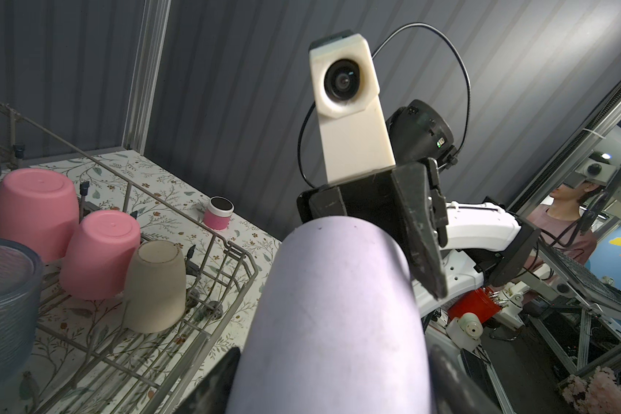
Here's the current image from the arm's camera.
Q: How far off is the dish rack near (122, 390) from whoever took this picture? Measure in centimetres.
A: 31.9
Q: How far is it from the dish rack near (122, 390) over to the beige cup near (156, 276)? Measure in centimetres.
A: 14.9
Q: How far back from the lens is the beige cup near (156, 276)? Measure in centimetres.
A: 31.3
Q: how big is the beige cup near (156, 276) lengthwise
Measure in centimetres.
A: 12.0
